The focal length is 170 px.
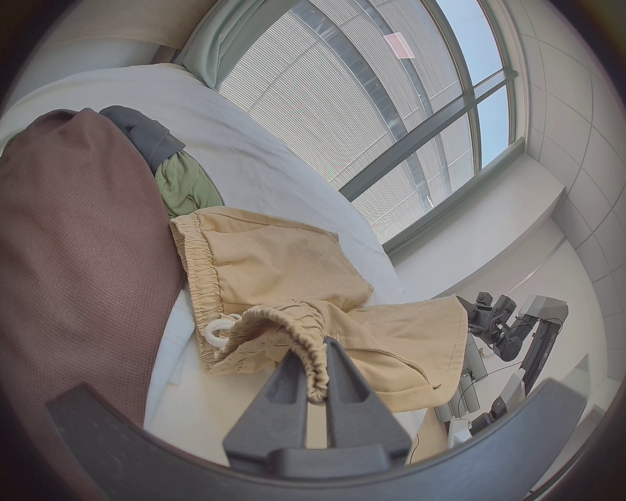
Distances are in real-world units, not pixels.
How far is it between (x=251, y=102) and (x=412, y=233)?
2.062m

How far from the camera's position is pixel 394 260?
2.063 m

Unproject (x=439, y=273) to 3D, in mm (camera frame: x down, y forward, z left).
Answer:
(257, 1671, -1476)

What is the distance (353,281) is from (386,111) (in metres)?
1.384

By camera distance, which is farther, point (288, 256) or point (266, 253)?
point (288, 256)

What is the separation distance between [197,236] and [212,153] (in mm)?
258

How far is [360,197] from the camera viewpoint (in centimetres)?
153.0

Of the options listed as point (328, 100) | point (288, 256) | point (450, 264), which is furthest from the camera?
point (450, 264)

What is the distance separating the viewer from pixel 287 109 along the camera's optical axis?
89.4cm

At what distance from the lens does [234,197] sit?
288mm

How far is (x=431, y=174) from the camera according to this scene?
1465mm

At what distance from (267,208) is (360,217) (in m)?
1.156

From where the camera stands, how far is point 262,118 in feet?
2.962

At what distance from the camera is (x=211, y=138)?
32.4 cm

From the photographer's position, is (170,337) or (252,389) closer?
(170,337)

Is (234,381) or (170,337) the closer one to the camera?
(170,337)

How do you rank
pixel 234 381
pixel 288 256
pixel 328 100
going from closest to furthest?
pixel 234 381, pixel 288 256, pixel 328 100

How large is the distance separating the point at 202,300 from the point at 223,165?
0.975 feet

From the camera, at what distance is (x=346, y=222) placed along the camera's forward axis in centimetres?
86.1

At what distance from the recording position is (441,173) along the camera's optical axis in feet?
4.836

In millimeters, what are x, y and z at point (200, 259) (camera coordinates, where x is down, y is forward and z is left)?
(8, 148, 112)

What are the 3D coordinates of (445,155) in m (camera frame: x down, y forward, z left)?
(-0.994, 1.317, -1.382)

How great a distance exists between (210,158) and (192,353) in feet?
1.130
